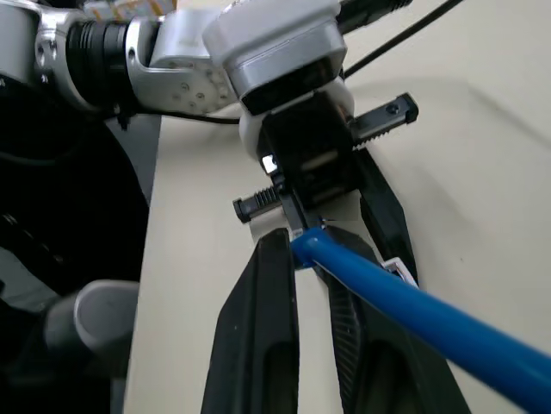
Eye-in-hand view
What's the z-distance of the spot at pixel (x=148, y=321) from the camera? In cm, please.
21.3 centimetres

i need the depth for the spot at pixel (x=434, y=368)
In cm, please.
5.7 centimetres

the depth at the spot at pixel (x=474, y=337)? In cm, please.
4.8 centimetres

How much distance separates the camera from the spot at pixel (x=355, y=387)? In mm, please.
66 millimetres

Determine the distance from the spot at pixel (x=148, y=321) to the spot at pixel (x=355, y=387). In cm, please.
17.8 centimetres

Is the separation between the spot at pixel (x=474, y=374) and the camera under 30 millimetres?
No

